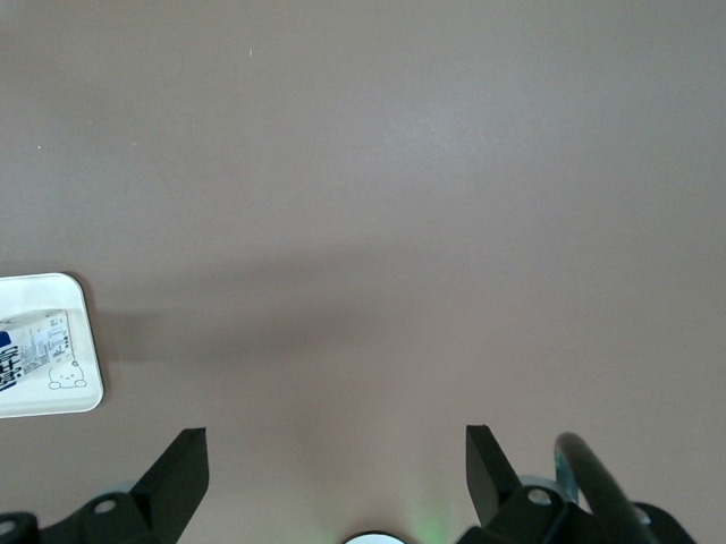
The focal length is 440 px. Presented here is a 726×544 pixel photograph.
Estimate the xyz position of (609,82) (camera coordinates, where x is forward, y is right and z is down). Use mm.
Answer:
(575, 322, -254)

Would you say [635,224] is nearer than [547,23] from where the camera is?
No

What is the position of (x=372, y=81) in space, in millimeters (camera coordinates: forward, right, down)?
(581, 9, -256)

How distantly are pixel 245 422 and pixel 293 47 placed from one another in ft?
1.803

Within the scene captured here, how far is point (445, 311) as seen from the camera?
25.22 inches

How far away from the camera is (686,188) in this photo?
59.9cm

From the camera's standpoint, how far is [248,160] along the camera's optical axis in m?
0.605

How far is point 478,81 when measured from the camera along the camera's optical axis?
0.578m

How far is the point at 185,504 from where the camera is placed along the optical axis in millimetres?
130

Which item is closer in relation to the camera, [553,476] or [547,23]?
[547,23]

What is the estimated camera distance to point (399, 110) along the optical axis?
58.8 centimetres

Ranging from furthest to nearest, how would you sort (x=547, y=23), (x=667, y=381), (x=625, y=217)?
1. (x=667, y=381)
2. (x=625, y=217)
3. (x=547, y=23)

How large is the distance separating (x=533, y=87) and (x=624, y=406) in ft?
1.603

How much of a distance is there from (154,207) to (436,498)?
620mm

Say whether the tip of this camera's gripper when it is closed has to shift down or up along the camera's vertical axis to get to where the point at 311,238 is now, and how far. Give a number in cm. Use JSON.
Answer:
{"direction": "up", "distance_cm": 11.0}

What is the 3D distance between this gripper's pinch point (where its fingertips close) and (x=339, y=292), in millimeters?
477

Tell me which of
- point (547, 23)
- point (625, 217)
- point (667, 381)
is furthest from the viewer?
point (667, 381)

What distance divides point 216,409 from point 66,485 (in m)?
0.293

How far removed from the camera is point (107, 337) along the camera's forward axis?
2.167ft

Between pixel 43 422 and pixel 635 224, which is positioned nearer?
pixel 635 224

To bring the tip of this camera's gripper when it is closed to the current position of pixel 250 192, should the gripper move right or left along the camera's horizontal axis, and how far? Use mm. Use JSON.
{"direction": "left", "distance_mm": 151}

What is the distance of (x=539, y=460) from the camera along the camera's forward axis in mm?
685

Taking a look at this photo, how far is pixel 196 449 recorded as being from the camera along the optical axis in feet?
0.455

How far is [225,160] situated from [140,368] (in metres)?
0.345

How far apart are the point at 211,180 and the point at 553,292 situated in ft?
1.677

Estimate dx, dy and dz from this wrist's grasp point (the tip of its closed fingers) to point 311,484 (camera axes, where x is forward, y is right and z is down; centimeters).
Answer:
(53.7, -7.7, 27.9)

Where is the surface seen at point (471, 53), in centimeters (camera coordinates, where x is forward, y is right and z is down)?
(57.2, 13.8, -28.9)
